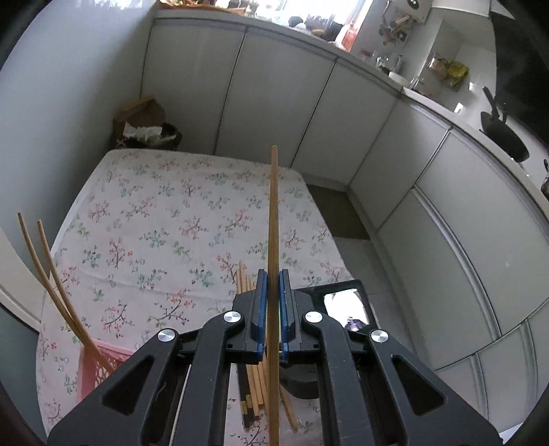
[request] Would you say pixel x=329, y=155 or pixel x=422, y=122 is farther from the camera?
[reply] pixel x=329, y=155
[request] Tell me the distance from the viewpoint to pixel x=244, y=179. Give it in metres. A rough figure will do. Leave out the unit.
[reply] 0.52
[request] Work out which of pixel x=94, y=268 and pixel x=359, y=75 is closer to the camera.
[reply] pixel x=94, y=268
